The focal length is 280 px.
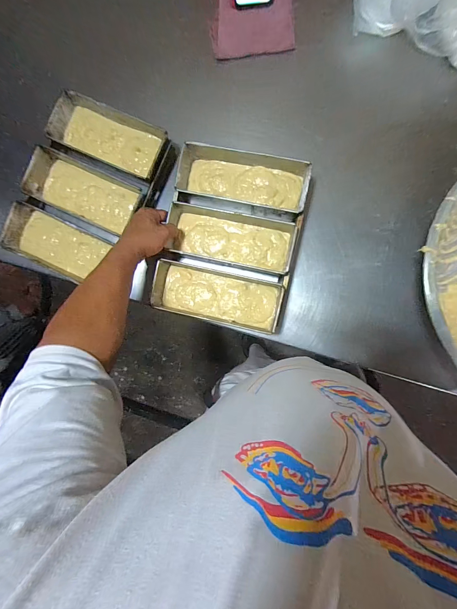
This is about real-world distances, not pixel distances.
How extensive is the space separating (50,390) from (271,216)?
18.37 inches

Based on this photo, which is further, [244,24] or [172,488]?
[244,24]

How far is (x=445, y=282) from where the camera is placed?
0.539 metres

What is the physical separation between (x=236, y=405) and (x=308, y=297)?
1.120 feet

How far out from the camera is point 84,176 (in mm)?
571

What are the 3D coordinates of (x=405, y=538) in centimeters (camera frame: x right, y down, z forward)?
(11.3, 14.9, 17.5)

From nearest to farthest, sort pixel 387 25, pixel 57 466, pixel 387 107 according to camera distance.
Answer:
pixel 57 466 < pixel 387 25 < pixel 387 107

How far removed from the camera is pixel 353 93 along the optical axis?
0.623 meters

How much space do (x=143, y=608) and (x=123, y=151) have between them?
2.147ft

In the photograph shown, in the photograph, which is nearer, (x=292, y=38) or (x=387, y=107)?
(x=292, y=38)

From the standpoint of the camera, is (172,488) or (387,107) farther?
(387,107)

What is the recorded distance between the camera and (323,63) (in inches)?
23.56

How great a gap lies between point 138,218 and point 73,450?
0.353m

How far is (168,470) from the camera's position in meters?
0.210

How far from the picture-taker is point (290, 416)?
27.7 cm

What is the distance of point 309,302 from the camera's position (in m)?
0.578

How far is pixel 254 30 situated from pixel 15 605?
0.845 metres

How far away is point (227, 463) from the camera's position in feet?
0.703

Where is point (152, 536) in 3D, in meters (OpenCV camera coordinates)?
(-0.045, 0.137, 0.163)

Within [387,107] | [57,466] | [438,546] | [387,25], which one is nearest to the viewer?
[438,546]

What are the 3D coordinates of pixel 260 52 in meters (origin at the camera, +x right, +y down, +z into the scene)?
(0.068, -0.537, 0.587)

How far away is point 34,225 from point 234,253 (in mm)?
418

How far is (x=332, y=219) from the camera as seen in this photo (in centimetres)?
56.5
